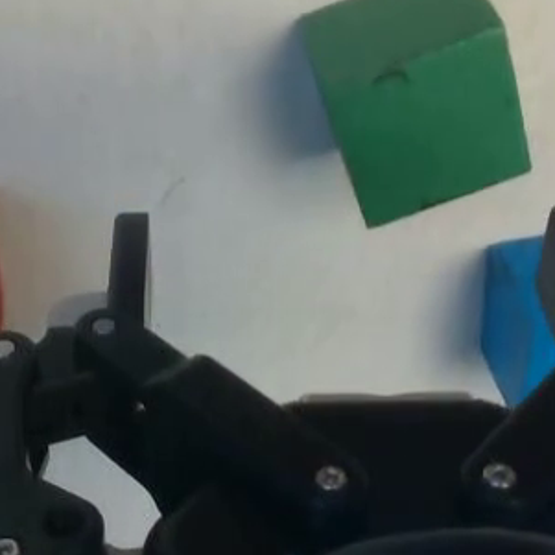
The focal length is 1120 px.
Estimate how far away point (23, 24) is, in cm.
33.6
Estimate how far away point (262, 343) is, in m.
0.426
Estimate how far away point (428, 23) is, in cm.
31.2
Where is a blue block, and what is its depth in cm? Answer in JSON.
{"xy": [513, 310], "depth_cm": 38.9}
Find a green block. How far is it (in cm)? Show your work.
Location: (413, 91)
Edges: (328, 123), (510, 57)
Span in the image = sqrt((510 - 328)^2 + (123 - 57)^2) = 194 px
True span ≈ 5.1 cm
Distance = focal length * true span / span in the image = 1120 * 5.1 / 194 = 29.4 cm
